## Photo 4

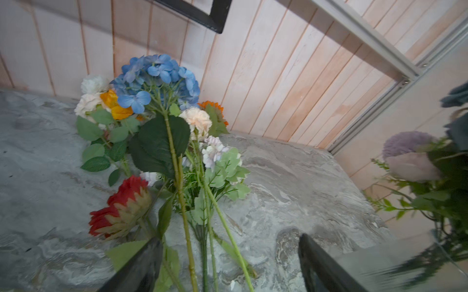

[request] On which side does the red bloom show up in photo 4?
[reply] left
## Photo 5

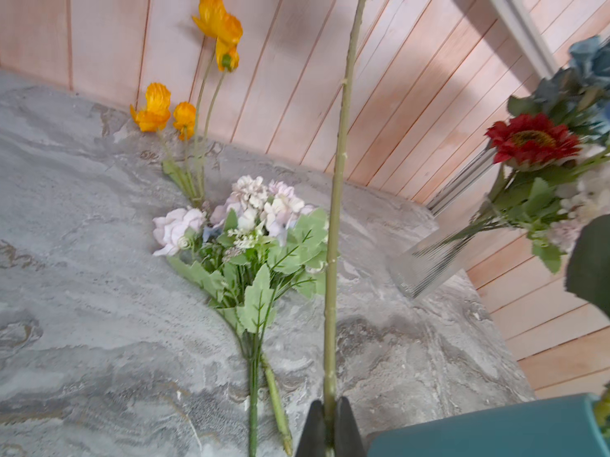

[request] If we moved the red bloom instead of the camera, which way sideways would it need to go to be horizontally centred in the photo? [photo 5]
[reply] left
